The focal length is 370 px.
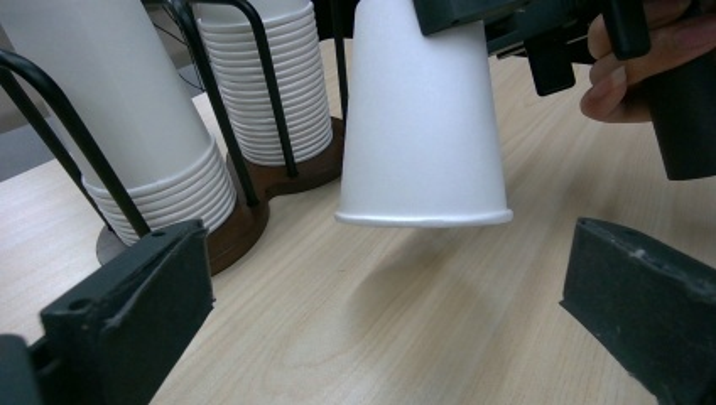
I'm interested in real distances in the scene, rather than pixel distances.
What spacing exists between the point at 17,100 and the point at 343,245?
178mm

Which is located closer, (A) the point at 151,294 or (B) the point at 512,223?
(A) the point at 151,294

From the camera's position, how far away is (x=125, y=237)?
210 millimetres

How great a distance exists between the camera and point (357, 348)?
16.8cm

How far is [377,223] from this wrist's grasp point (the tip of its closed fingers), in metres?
0.02

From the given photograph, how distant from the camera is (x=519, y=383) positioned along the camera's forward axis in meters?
0.15

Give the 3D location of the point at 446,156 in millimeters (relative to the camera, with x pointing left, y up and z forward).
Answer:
(-32, 17, 132)

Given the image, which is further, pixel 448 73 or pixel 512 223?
pixel 512 223

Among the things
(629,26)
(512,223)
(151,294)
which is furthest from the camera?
(512,223)

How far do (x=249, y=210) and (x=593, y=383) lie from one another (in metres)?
0.20

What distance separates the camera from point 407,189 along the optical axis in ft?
0.44

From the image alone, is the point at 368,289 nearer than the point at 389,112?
No

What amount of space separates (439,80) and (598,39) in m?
0.09

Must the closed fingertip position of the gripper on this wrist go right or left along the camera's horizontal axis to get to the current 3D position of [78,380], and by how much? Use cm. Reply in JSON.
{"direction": "left", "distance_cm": 5.0}

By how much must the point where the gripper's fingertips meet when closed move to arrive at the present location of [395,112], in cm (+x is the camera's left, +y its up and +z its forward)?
(-0.4, 4.1, 2.1)

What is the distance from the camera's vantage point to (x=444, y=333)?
0.557 feet

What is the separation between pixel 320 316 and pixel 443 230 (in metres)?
0.09

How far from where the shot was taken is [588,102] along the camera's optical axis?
17.0 centimetres

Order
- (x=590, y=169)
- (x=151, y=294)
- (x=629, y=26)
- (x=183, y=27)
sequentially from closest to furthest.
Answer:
(x=151, y=294), (x=629, y=26), (x=183, y=27), (x=590, y=169)

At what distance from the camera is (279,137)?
24.0 centimetres

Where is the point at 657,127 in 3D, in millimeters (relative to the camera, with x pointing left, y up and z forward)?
(-139, 35, 169)

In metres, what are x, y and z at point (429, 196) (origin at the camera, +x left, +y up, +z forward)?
(-0.025, 0.002, 0.131)

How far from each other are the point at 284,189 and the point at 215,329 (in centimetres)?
10.8

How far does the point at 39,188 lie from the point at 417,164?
334 mm

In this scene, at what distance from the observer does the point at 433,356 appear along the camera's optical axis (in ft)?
0.53

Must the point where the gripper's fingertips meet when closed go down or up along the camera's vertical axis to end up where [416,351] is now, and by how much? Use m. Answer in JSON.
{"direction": "down", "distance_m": 0.059}

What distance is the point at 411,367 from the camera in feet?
0.52
